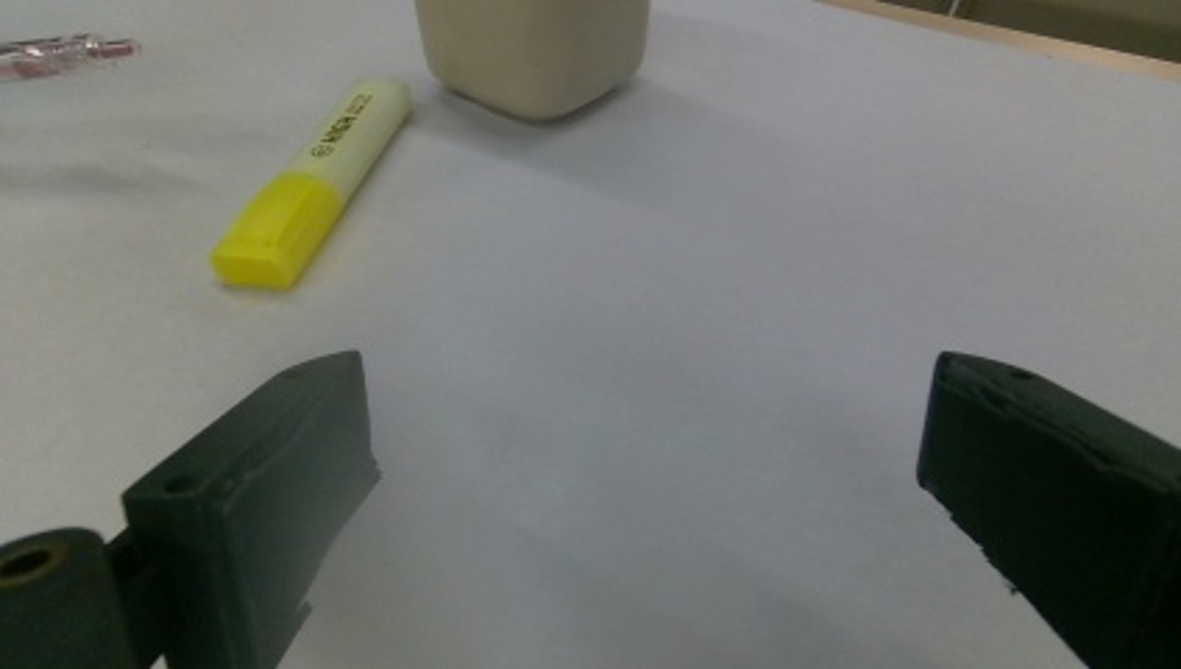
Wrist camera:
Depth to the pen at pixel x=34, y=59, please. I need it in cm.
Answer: It's about 28.6 centimetres away.
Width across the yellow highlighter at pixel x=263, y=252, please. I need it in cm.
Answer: The yellow highlighter at pixel x=263, y=252: about 2.2 centimetres.
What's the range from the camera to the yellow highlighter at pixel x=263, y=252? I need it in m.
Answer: Close to 0.173 metres.
